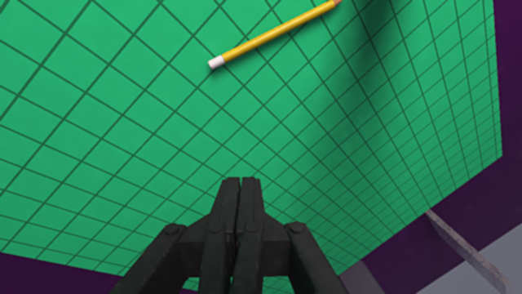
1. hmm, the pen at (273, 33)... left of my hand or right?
right
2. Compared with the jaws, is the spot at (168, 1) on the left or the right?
left
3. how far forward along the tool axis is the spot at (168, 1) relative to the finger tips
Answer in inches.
5.4
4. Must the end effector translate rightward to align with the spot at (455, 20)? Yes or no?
yes
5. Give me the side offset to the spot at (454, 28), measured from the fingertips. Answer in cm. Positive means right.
+24.9
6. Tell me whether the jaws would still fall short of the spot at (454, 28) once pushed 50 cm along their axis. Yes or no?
no
